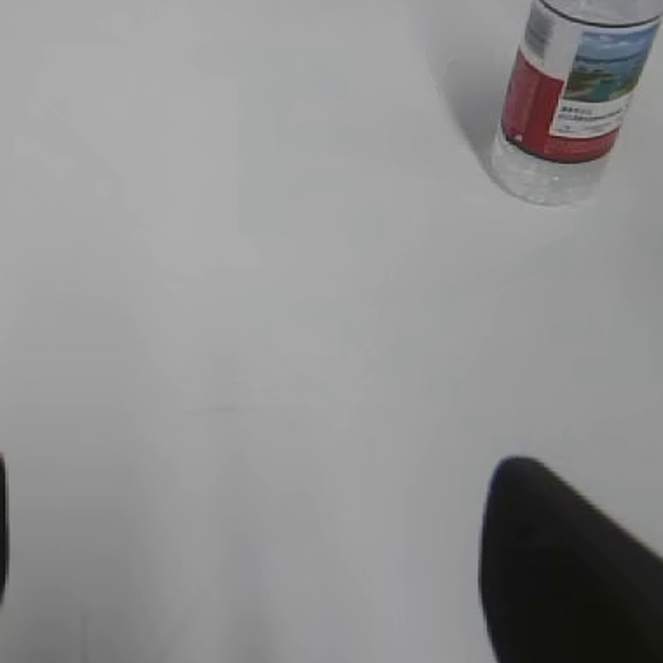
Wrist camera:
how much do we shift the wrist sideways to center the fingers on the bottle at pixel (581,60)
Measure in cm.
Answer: right by 16.2 centimeters
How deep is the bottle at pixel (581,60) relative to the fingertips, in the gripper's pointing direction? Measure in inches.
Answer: 12.9 inches
